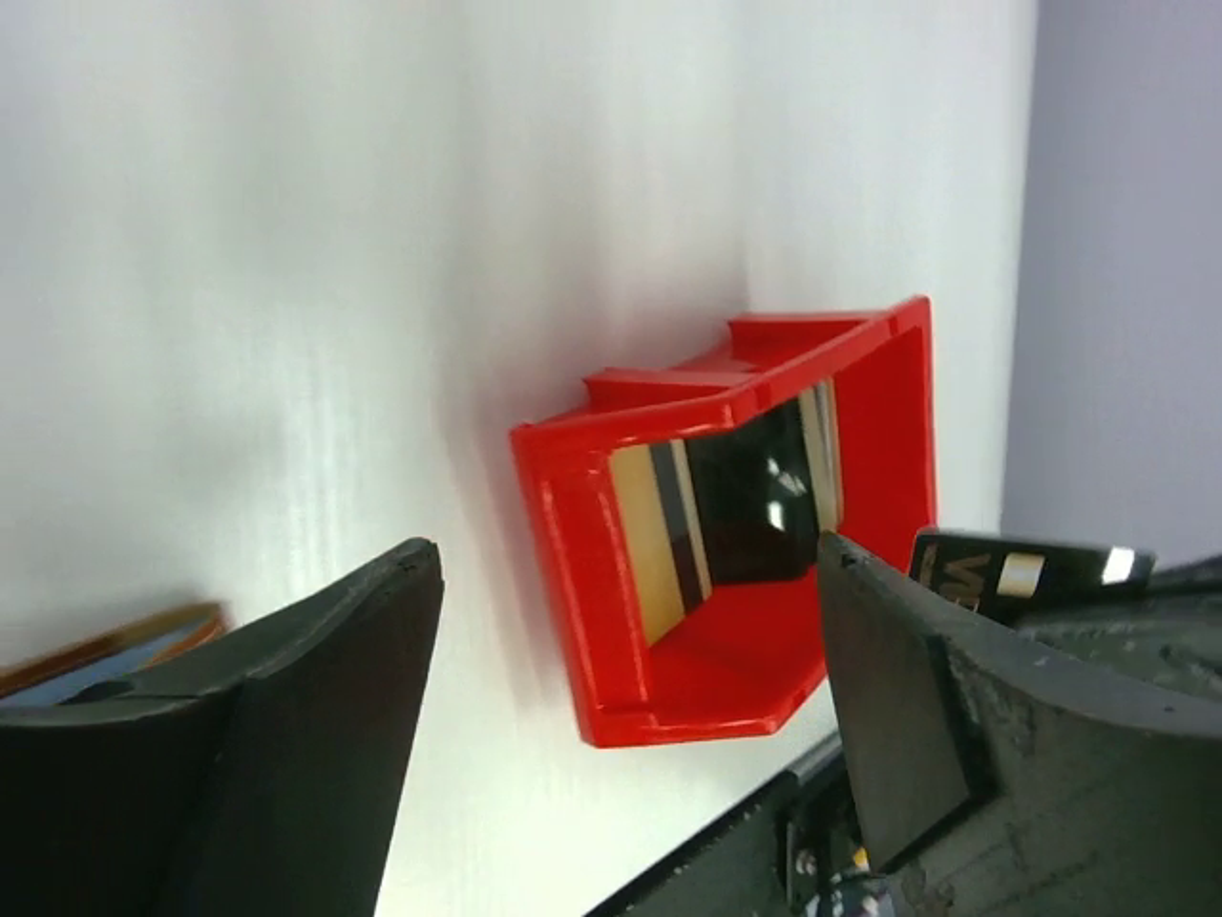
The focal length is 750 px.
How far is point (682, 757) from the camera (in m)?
0.351
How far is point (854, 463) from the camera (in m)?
0.341
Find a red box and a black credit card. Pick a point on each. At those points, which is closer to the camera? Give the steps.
Red box: pixel (728, 669), depth ~ 27.6 cm
Black credit card: pixel (1003, 577), depth ~ 20.0 cm
Compare the depths: 20.0 < 27.6
Answer: black credit card
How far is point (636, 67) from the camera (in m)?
0.280
